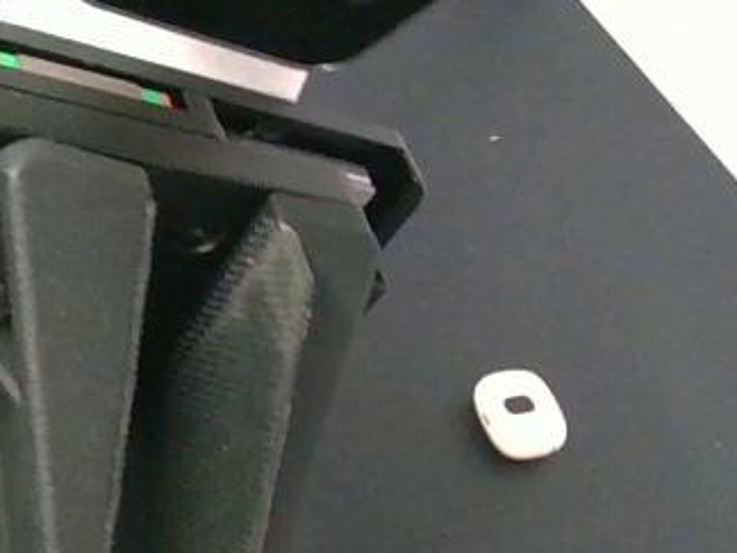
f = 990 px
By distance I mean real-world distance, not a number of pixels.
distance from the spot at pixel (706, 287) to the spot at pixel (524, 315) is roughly 152 mm
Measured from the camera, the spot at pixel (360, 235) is 150 mm away.
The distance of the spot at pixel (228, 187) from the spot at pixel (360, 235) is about 22 mm.
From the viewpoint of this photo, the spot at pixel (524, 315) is 660 mm away.
